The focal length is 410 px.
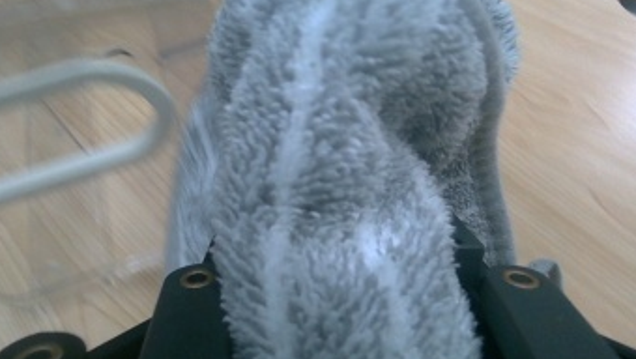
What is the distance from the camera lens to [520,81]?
0.893 ft

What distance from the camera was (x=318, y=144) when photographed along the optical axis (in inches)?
2.63

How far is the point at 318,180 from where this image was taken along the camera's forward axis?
0.066 metres

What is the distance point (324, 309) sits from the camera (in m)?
0.062

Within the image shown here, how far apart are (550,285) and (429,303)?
0.082 feet

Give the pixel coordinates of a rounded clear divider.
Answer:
[42,133]

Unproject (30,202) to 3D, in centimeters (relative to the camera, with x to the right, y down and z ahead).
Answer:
(-17.0, 1.4, 23.0)

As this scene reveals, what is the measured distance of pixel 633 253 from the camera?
211mm

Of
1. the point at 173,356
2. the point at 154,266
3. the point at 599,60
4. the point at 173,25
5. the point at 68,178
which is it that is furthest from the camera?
the point at 173,25

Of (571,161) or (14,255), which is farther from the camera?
(571,161)

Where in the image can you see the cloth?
[350, 133]

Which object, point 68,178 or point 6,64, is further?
point 6,64

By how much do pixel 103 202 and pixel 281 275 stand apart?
0.204 meters

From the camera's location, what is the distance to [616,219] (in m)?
0.221

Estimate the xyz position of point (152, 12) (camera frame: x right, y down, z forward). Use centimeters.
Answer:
(-13.2, -13.3, 31.8)

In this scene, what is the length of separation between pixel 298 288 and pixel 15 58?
1.116ft

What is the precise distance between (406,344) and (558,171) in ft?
0.707

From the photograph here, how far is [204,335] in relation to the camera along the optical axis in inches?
2.39

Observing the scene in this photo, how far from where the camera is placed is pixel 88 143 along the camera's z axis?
25.2cm
